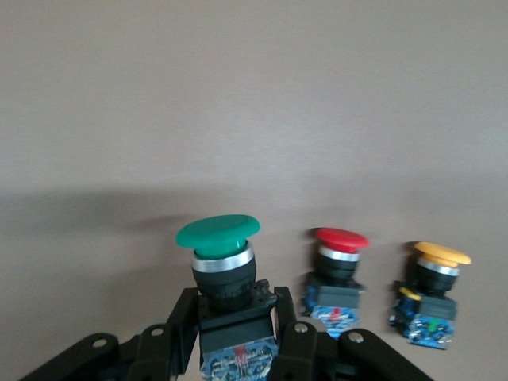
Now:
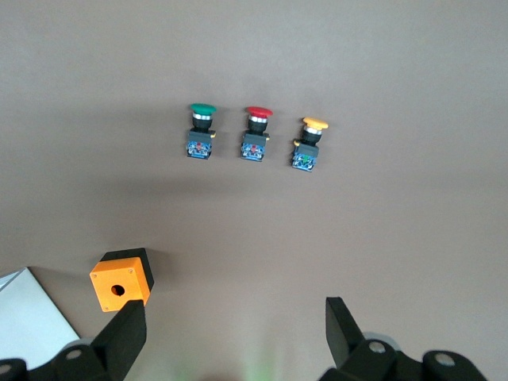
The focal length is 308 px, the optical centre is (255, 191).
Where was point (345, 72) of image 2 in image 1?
[472, 161]
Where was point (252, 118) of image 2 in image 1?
[329, 253]
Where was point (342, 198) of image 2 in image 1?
out of view
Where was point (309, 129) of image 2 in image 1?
[435, 267]
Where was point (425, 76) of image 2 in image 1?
out of view
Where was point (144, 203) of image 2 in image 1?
out of view
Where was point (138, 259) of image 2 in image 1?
out of view
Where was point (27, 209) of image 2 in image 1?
out of view
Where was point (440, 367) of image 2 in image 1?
on the gripper
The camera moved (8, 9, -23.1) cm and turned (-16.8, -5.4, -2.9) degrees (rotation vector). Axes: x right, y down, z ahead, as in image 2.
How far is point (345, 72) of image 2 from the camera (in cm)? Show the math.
Same point in image 1: (472, 161)
Lens distortion: small
Without the rotation = (472, 161) rotated by (16.8, 5.4, 2.9) degrees = (542, 72)
Parallax in x = 542 - 345 = 197 px
Pixels from centre = 542 - 255 = 287 px
Depth = (focal length * move right - pixels from centre * move ahead) / parallax = (308 * 8 - 287 * (-23.1)) / 197 = (2464 - (-6629.7)) / 197 = 9093.7 / 197 = 46.2 cm
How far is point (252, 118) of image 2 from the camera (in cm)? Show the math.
Same point in image 1: (329, 253)
Lens distortion: small
Without the rotation = (329, 253) rotated by (16.8, 5.4, 2.9) degrees = (358, 167)
Parallax in x = 358 - 252 = 106 px
Pixels from centre = 358 - 255 = 103 px
Depth = (focal length * move right - pixels from centre * move ahead) / parallax = (308 * 8 - 103 * (-23.1)) / 106 = (2464 - (-2379.3)) / 106 = 4843.3 / 106 = 45.7 cm
